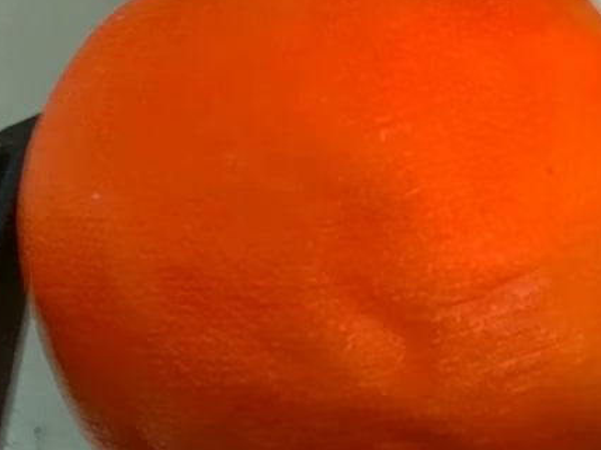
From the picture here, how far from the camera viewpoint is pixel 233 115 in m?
0.079

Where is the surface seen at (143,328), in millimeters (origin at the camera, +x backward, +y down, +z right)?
(-80, 9, -14)

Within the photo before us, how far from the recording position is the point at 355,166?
0.077m

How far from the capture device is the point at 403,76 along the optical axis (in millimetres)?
78

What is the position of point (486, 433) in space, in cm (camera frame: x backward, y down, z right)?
(-7.7, 1.7, 1.5)

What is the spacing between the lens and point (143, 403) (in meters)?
0.081

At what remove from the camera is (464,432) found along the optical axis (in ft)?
0.251

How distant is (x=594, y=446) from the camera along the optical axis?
8.1 cm

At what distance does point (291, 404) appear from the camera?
7.6 cm

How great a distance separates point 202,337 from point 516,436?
0.090ft

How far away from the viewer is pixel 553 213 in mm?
78

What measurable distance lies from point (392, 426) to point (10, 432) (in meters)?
0.101

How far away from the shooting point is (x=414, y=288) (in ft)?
0.248

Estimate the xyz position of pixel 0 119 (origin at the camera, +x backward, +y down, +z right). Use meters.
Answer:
(-0.141, -0.017, -0.048)
